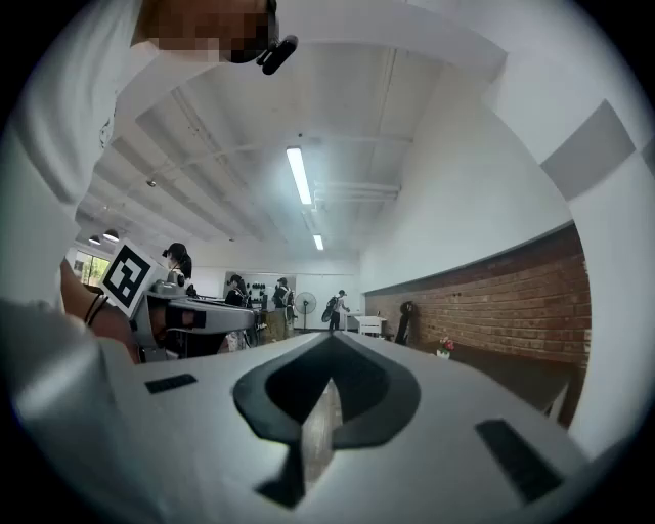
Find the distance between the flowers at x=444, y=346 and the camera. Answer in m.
about 0.785 m
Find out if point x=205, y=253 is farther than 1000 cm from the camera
nope
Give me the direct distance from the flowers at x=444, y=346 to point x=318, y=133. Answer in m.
about 2.556 m
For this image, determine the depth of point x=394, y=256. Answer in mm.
about 2434 mm
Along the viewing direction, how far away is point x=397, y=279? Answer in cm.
about 228.7 cm
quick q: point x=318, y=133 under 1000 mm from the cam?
nope
